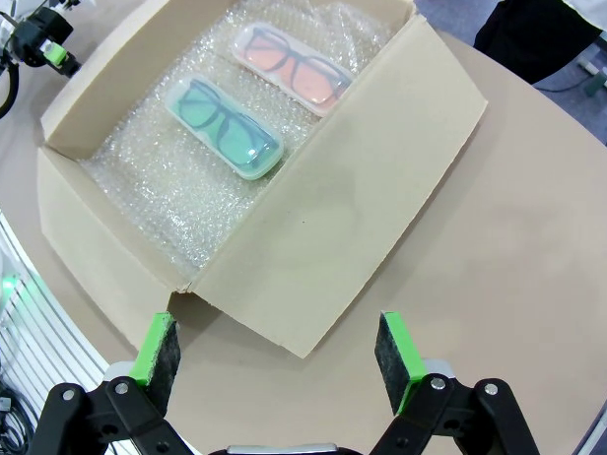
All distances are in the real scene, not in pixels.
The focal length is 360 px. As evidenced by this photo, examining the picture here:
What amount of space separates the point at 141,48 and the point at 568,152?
1.755ft

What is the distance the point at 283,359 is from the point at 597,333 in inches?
14.50

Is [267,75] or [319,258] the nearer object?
[319,258]

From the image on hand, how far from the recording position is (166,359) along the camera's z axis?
0.12 m

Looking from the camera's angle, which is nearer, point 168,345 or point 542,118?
point 168,345

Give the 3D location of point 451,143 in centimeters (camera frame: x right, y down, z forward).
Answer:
(15.0, -8.6, 33.3)

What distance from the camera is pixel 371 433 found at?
31.9cm

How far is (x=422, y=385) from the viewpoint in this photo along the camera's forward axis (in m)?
0.09

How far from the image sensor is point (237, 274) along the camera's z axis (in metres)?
0.28

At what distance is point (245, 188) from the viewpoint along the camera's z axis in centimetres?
37.4

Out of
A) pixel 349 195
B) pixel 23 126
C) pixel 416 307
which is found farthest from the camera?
pixel 23 126

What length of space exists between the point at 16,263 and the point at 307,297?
546mm

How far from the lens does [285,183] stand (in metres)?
0.28

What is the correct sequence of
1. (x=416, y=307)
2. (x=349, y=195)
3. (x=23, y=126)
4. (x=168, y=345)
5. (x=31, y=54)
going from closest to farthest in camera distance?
(x=168, y=345)
(x=349, y=195)
(x=416, y=307)
(x=31, y=54)
(x=23, y=126)

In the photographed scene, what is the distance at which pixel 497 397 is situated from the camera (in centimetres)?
8.6

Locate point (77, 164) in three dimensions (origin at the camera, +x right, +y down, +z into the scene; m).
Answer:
(-0.277, -0.078, 0.371)

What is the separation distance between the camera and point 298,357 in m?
0.34

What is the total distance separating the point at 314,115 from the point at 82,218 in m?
0.27

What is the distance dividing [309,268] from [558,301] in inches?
11.03

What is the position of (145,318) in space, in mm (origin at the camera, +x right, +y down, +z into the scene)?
(-145, 83, 297)

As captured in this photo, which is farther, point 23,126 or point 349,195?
point 23,126

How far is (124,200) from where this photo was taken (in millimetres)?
369

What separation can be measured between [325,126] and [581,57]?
182.4 centimetres
